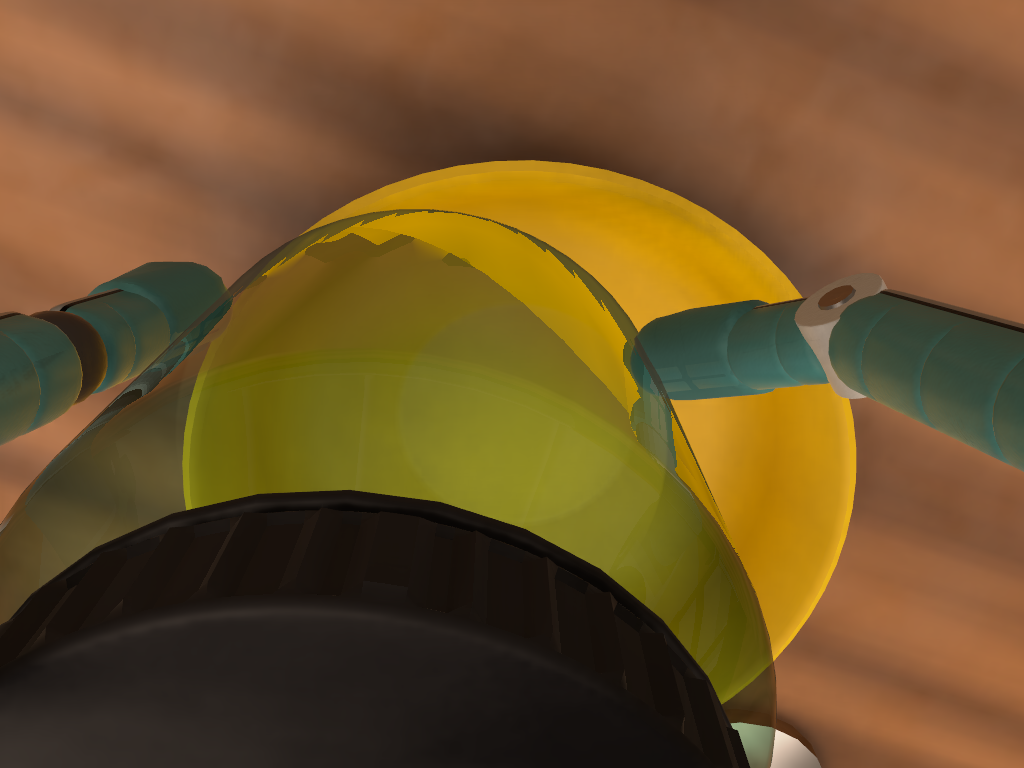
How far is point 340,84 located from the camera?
221 mm

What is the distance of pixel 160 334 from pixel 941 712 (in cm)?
25.3

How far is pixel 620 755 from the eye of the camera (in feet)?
0.24

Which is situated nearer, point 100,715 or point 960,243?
point 100,715

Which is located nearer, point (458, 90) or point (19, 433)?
point (19, 433)

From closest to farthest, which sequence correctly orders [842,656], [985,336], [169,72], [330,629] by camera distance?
[330,629] → [985,336] → [169,72] → [842,656]

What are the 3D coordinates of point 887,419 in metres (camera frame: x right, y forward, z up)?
(0.098, 0.252, -0.009)

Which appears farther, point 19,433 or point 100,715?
point 19,433

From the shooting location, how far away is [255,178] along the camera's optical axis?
0.23 meters

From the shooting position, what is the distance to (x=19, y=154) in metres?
0.23

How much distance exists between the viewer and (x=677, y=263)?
214 millimetres

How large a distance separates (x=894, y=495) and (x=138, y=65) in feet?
0.72

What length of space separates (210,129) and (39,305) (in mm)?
63

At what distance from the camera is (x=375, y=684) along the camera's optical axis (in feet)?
0.23

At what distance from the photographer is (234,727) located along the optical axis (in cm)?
7.2

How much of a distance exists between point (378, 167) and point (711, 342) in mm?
109

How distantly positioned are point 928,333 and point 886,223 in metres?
0.13

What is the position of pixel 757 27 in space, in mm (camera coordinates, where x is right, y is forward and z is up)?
(56, 217, 81)

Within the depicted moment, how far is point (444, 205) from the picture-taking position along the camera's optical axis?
0.20m

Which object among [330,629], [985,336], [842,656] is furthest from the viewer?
[842,656]

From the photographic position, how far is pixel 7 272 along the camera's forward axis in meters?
0.24

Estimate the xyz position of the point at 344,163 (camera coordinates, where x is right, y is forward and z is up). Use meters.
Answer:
(-0.040, 0.227, 0.052)
